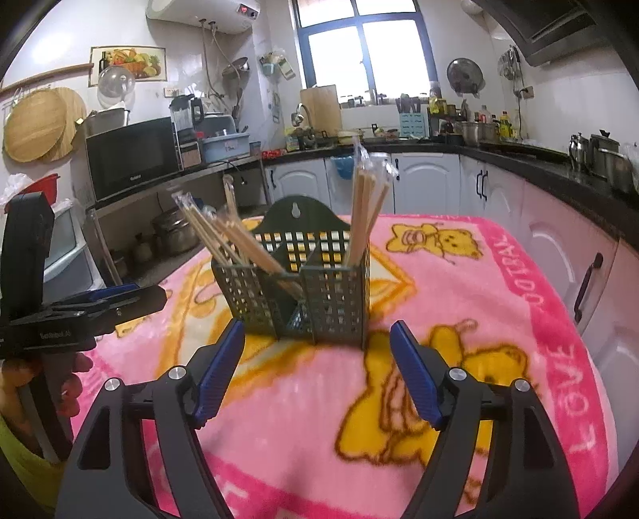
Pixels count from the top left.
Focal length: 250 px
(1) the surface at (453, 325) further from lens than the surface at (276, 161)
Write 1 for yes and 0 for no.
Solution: 0
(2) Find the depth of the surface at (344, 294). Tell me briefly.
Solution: I'd say 0.24 meters.
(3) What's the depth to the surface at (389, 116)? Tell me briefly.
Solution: Looks like 1.60 meters.
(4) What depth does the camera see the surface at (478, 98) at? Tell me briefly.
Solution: Approximately 1.23 meters.
